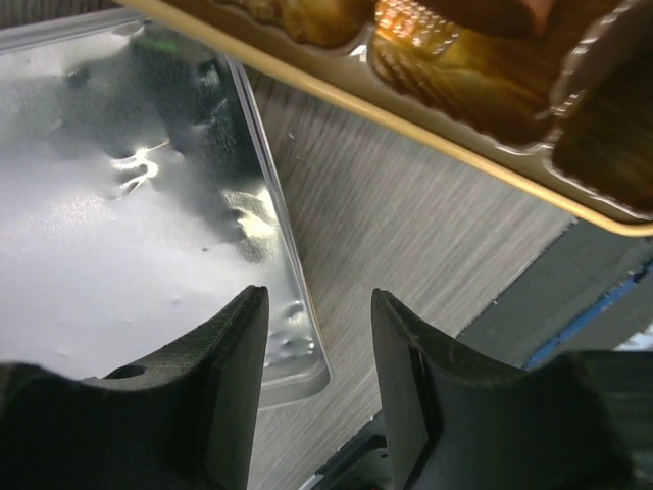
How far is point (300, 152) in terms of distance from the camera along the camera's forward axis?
130 mm

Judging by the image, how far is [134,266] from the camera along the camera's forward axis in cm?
15.2

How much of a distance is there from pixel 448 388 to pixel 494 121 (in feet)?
0.17

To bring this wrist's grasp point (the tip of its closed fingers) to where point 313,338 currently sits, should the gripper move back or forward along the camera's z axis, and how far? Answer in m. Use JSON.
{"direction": "forward", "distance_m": 0.046}

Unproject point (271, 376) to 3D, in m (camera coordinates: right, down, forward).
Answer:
(-0.030, 0.069, 0.213)

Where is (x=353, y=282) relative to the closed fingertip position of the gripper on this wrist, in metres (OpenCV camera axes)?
(0.015, -0.003, 0.024)

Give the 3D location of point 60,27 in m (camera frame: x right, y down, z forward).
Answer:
(-0.066, -0.055, 0.099)

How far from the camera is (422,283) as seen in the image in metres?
0.18

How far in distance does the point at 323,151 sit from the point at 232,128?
0.03 m

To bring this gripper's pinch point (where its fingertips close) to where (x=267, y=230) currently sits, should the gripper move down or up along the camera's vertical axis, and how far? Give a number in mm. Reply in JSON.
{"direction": "up", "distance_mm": 25}

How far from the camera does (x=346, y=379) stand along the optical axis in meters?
0.23

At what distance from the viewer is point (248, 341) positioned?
0.360ft

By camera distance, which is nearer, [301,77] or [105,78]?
[301,77]

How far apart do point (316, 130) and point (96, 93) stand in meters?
0.06

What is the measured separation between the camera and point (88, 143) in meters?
0.12

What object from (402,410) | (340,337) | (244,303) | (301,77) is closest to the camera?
(301,77)

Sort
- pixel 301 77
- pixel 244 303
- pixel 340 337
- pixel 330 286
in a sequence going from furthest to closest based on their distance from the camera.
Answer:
1. pixel 340 337
2. pixel 330 286
3. pixel 244 303
4. pixel 301 77

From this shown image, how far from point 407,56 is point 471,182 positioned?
6.0 cm

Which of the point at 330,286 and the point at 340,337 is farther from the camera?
the point at 340,337

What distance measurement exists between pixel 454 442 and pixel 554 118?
0.06 meters

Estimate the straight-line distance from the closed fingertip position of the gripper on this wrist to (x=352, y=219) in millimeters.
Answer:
31

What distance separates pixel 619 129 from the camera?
0.10 metres

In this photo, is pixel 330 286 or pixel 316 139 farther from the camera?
pixel 330 286

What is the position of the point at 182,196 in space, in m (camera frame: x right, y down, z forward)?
(-0.049, -0.017, 0.135)

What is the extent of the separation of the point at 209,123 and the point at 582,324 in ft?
0.71

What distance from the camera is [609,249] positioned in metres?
0.18

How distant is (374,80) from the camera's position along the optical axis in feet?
0.21
